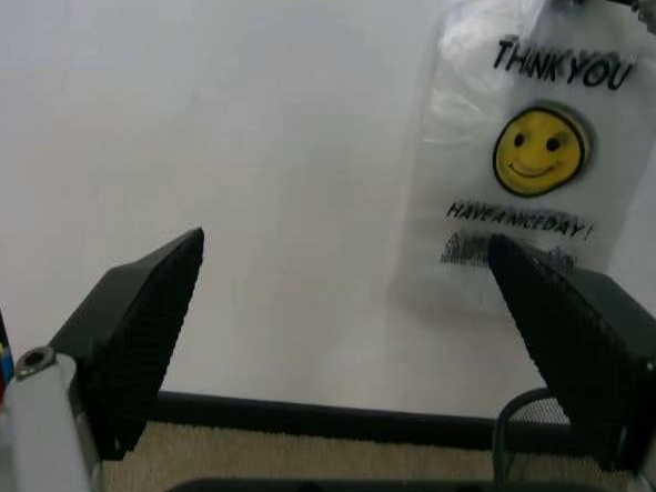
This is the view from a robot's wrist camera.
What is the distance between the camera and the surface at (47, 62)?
about 44.7 cm

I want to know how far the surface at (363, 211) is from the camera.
about 51.7 cm

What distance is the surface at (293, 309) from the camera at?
about 56.6 cm

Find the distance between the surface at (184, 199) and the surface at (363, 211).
about 25.6 cm

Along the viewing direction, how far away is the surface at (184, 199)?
about 50.8 cm

